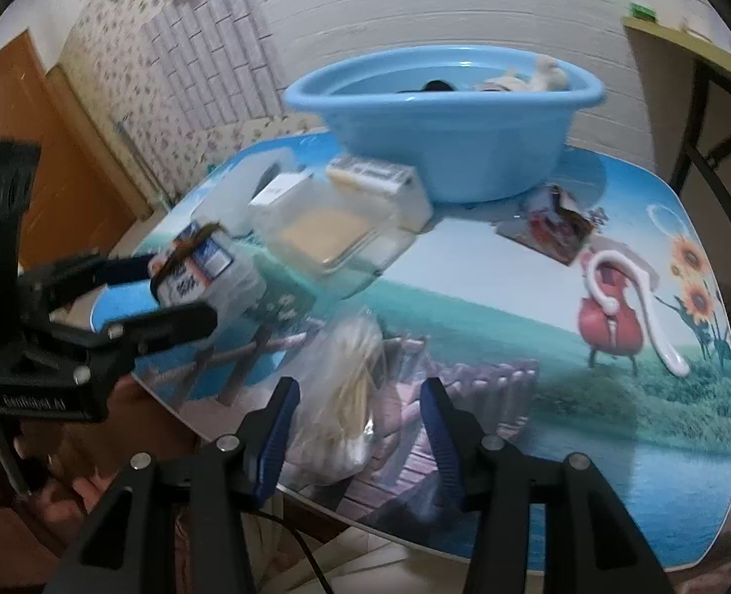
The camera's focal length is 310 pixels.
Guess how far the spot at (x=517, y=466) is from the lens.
62 mm.

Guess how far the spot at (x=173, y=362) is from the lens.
175 mm.

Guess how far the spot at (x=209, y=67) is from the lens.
741 mm.

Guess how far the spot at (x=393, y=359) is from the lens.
147 mm.

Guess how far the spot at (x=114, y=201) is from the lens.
1595 mm.

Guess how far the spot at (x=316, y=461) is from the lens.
116 mm.

